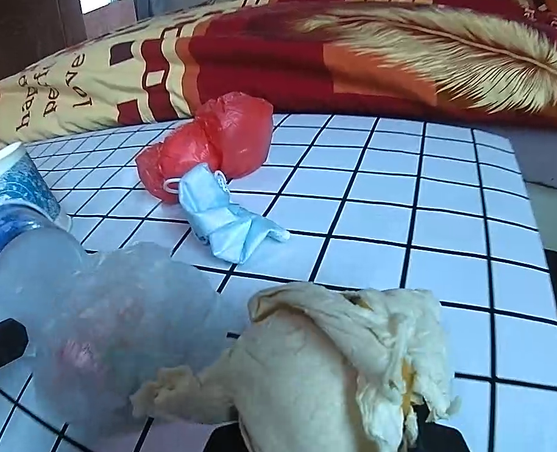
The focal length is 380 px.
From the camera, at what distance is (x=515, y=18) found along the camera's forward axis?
0.330m

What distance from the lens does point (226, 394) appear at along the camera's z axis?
8.7 cm

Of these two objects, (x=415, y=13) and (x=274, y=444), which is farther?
(x=415, y=13)

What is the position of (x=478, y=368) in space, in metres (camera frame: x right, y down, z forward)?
(0.083, 0.057, 0.130)

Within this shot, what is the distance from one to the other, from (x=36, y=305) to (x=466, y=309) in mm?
197

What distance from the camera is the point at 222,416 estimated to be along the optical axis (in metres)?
0.088

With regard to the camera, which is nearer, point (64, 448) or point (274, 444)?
point (274, 444)

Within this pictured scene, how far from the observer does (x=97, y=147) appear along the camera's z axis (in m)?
0.419

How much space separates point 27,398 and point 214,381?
5.74 inches

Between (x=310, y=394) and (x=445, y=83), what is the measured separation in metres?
0.339

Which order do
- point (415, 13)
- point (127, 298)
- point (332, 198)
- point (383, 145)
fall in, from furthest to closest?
point (415, 13)
point (383, 145)
point (332, 198)
point (127, 298)

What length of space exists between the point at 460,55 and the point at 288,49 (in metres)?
0.176

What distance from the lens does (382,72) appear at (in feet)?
1.109

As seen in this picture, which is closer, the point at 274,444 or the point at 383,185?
the point at 274,444

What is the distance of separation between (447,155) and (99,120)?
46.5cm

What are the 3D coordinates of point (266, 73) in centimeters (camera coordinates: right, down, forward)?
(-1.7, -16.8, 38.6)

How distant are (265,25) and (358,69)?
0.466 feet

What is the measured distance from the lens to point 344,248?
0.663ft

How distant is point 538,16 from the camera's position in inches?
21.78

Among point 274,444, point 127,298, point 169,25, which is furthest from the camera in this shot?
point 169,25

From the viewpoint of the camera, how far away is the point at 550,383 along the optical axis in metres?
0.116

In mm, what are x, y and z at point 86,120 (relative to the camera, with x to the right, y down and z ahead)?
(-293, -172, 503)

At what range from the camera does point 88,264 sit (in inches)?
5.67
